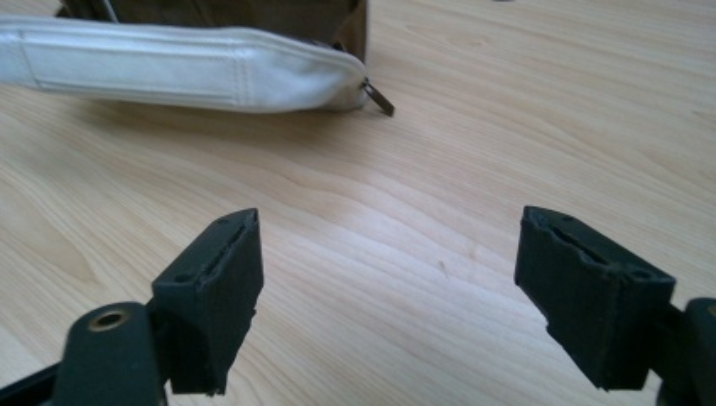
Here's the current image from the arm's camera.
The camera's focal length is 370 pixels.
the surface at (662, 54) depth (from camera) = 285 mm.
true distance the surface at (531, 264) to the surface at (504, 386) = 99 mm.
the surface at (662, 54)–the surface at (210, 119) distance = 349 mm.
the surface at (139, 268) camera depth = 198 mm.
